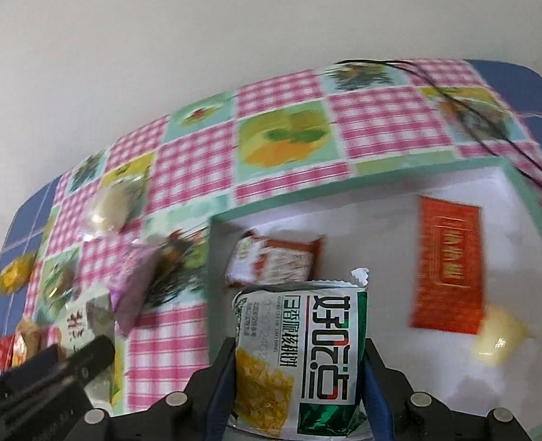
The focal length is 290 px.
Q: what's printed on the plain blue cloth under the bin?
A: the cloth under the bin isn't plain blue, it's a patterned one with pink-and-white checks and colourful printed squares.
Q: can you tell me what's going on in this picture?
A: a black gripper is holding a green and white packet at a grey bin with a few other items in it, with more small items off to the left on a patterned tablecloth.
Q: Let me know the depth of the spot at (286,39). (Unit: centimeters) Return JSON.
A: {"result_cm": 38}
Q: Distance of the red-brown packet at (275,259) from the lens in centimeters? Return JSON.
A: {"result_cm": 22}
Q: What's the distance from my viewpoint to the green-and-white corn snack packet at (304,359) in centimeters? Return JSON.
A: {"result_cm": 9}
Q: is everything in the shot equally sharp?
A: no, the item between the gripper fingers is fairly sharp while the stuff behind it is blurry.
